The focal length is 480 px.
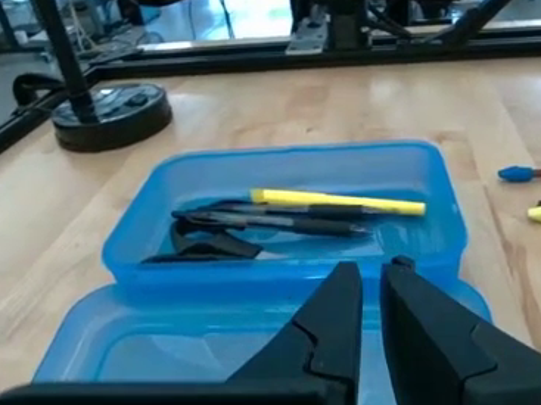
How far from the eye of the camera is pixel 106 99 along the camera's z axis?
1.846 ft

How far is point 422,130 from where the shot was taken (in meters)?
0.449

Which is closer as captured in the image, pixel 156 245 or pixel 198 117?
pixel 156 245

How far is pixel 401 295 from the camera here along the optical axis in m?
0.086

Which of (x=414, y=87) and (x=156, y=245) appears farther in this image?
(x=414, y=87)

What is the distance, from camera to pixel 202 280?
268 millimetres

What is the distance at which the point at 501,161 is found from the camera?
38.2 centimetres

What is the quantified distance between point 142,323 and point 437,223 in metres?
0.193

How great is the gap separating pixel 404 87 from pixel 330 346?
1.716 feet

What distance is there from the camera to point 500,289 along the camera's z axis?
0.269 metres

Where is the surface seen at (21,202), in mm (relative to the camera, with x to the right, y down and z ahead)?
(-220, 0, 448)

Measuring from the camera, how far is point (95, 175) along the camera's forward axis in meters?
0.469

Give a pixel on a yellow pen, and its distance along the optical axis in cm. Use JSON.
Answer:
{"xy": [338, 199], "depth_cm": 34.8}

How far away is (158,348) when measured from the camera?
0.884 feet

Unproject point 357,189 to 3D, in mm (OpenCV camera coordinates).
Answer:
(68, -10, 369)

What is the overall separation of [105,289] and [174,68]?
479 millimetres

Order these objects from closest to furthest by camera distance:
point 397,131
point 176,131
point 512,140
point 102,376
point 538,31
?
point 102,376 → point 512,140 → point 397,131 → point 176,131 → point 538,31

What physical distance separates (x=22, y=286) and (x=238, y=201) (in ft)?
0.521
